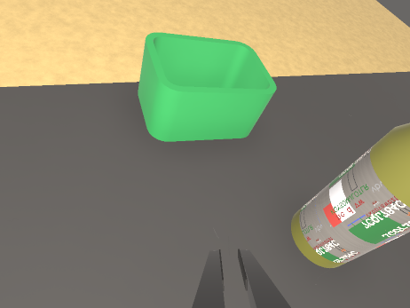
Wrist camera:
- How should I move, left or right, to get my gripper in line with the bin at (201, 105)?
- Left
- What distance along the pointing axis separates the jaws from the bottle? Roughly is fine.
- 40 millimeters
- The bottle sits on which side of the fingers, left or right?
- Right
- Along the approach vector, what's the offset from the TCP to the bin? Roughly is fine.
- 119 millimeters
